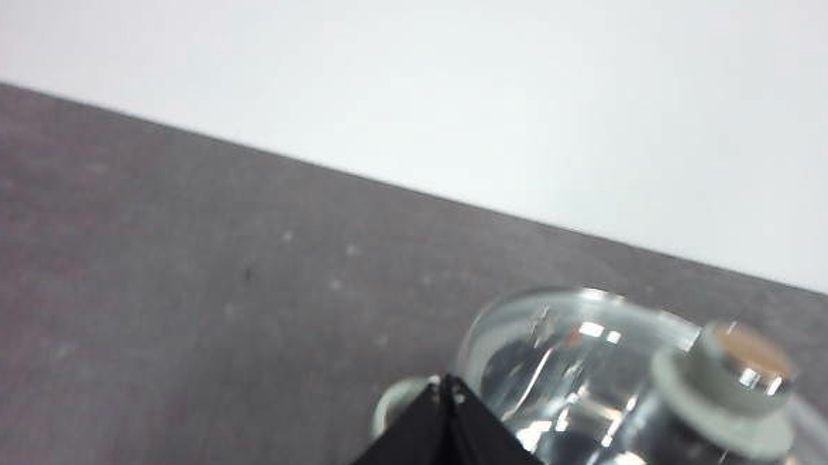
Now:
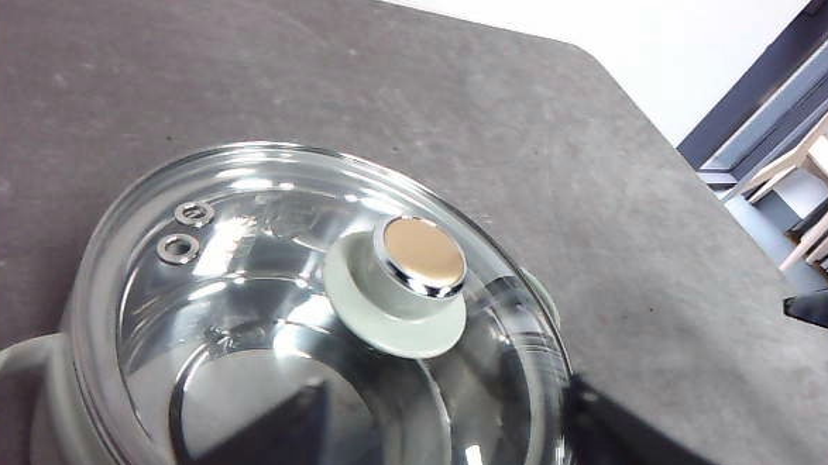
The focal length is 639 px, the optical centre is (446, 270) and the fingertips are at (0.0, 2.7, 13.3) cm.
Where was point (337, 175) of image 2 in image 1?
[655, 331]
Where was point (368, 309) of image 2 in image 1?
[699, 399]
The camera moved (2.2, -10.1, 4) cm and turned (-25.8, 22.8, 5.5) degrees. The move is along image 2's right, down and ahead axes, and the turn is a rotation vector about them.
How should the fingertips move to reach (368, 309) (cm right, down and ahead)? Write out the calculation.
In image 1: (699, 399)
Lens distortion: small
With the camera's turn undone = (699, 399) rotated by (25.8, -22.8, -5.5) degrees = (428, 92)
Parallax in y = 92 - 309 = -217 px
Pixels from centre = 92 - 270 = -178 px
Depth = (focal length × move down - pixels from centre × move ahead) / parallax = (639 × (-10.1) - (-178) × 4) / (-217) = (-6453.9 - (-712)) / (-217) = -5741.9 / (-217) = 26.5 cm
Right of the camera = (x - centre x) × depth / focal length = (368 - 446) × 26.5 / 639 = -3.2 cm
Down from the camera = (y - centre y) × depth / focal length = (309 - 270) × 26.5 / 639 = 1.6 cm
From the fingertips = (right, down, depth) - fingertips = (-3.2, 1.6, 26.5) - (0.0, 2.7, 13.3) = (-3.2, -1.1, 13.2) cm
If I closed now, would that point be between the fingertips? no
